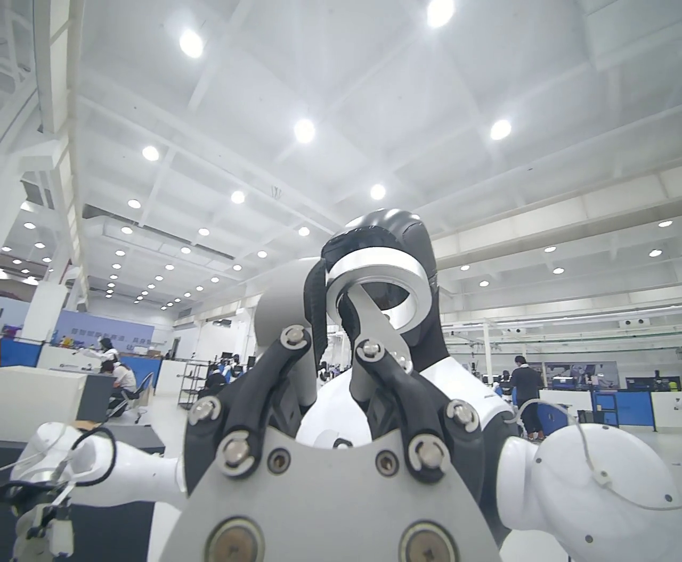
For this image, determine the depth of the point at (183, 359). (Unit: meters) Approximately 6.121 meters.
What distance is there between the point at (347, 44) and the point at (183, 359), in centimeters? Approximately 707.2 centimeters.
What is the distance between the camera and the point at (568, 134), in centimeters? Approximately 413.7 centimeters.
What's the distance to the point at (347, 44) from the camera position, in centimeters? Approximately 350.9 centimeters.
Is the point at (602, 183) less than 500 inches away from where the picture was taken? Yes.
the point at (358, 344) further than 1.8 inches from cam Yes.
